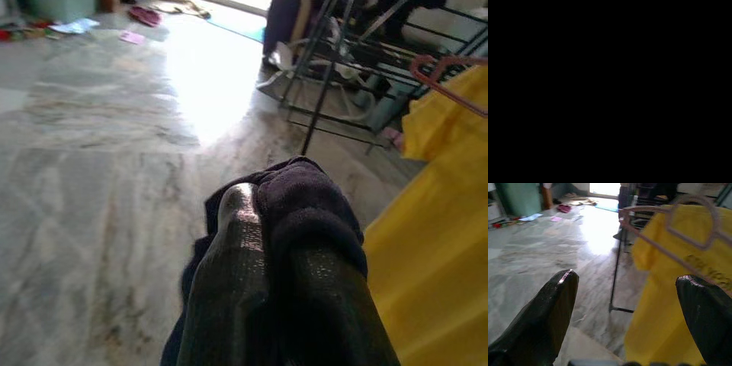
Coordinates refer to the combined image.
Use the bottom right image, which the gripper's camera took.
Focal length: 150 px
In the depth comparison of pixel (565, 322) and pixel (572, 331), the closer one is pixel (565, 322).
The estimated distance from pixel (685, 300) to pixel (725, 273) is 25 cm.
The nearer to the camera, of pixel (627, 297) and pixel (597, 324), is pixel (597, 324).
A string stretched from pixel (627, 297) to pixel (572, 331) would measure 42 cm.
